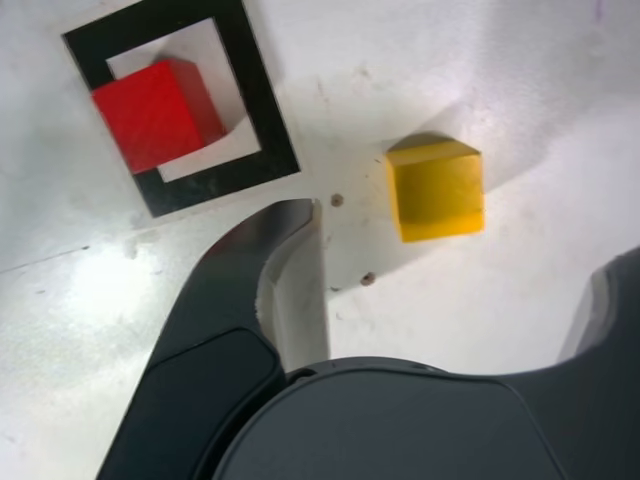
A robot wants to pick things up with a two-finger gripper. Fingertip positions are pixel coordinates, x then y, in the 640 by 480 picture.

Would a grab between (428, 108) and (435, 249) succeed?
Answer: Yes

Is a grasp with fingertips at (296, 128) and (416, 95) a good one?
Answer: No

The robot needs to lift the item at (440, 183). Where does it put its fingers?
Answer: [[368, 193], [486, 174]]

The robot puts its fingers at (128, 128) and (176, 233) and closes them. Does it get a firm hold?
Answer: No

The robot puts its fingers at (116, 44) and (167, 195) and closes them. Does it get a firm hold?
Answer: Yes

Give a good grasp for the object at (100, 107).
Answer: [[146, 49], [206, 170]]

